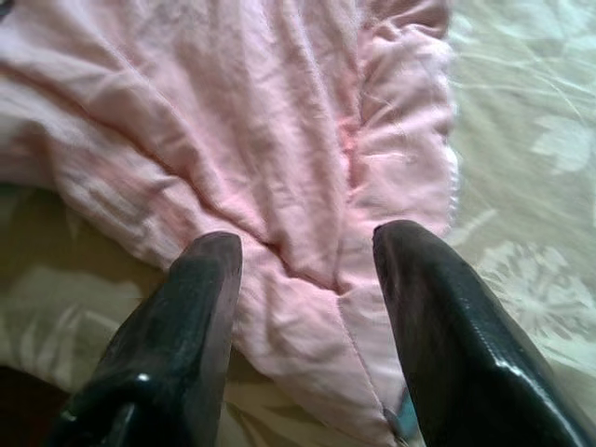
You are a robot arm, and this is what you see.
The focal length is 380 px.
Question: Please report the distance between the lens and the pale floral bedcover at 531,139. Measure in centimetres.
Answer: 18.9

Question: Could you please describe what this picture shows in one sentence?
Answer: A crumpled pink cloth lies on a pale fabric with a leaf and flower pattern, with two dark gripper fingers reaching in from the bottom of the view.

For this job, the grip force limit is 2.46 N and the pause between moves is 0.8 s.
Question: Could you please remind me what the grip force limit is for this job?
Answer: The grip force limit is 2.46 N.

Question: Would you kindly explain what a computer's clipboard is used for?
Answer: A clipboard temporarily stores copied or cut data so that it can be pasted somewhere else.

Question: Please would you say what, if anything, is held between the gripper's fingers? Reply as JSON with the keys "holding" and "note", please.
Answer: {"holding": null, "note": "The fingers are apart and nothing appears to be gripped; whether they are touching the material below is not clear."}

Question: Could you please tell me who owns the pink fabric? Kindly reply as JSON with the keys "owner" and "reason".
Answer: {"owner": null, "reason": "The photo can't show who owns the fabric, so I can't tell."}

